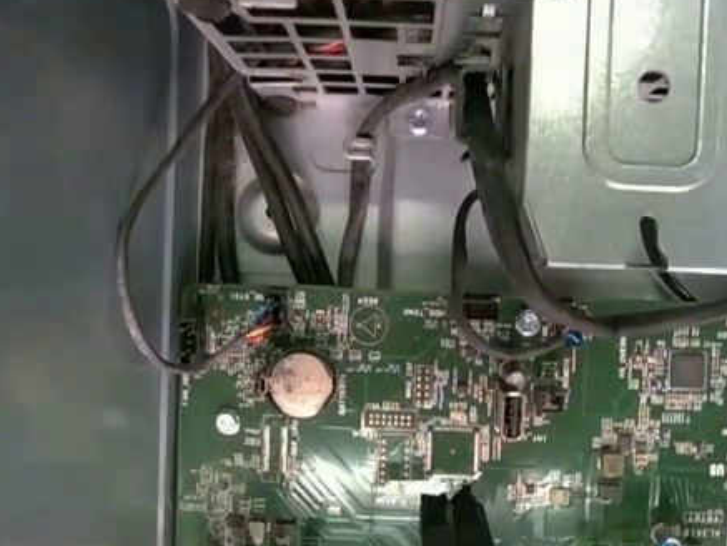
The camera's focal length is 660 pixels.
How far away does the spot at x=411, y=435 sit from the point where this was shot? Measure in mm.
Approx. 209 millimetres.
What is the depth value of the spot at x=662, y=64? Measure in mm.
Approx. 122 millimetres.
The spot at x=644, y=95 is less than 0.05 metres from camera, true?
No.
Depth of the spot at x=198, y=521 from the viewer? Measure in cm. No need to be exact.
Approx. 21 centimetres.
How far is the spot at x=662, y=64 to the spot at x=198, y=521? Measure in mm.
Approx. 186 millimetres.
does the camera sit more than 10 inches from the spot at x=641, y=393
No.
